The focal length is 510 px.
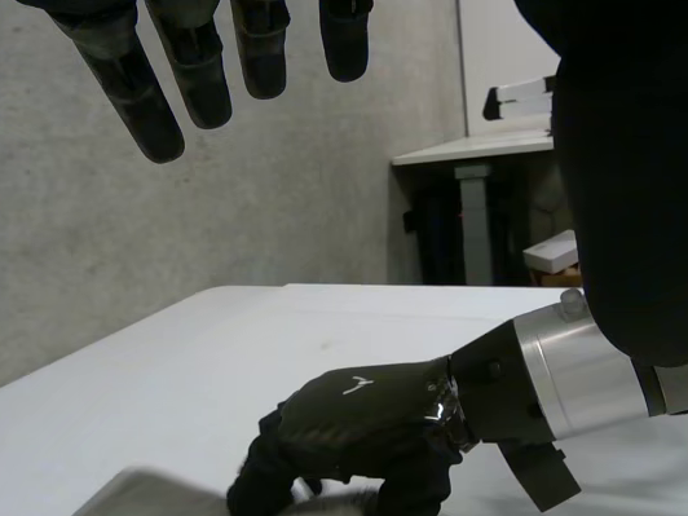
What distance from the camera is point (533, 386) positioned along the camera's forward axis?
0.24 m

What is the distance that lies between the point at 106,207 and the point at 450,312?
0.56 meters

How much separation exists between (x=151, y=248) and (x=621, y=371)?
31.71 inches

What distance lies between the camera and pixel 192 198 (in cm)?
97.2

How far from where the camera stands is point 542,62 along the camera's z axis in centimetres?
234.6

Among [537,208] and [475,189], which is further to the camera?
[537,208]

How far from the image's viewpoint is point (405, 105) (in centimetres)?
193.9

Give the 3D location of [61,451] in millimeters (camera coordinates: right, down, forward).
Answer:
(-265, 183, 477)

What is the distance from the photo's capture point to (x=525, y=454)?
25.6cm

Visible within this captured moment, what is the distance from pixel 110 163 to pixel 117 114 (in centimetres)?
8.1

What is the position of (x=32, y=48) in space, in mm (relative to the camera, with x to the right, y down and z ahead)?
(-425, -286, 715)

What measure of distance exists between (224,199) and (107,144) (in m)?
0.28

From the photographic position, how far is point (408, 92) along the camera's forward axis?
1965 mm

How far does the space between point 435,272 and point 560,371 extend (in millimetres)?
1821

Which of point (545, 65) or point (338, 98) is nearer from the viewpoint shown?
point (338, 98)

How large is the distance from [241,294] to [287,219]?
0.38 metres

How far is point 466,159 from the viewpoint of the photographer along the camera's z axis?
1.77m

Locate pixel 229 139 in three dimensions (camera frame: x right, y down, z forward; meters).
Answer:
(-0.236, -0.246, 1.070)

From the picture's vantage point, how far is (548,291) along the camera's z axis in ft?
2.31

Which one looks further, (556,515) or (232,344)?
(232,344)

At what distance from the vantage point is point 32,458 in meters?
0.47

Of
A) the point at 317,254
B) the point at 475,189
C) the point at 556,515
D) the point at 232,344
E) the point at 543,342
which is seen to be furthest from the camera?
the point at 475,189

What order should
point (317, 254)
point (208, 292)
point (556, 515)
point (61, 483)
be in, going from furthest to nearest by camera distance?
point (317, 254) → point (208, 292) → point (61, 483) → point (556, 515)
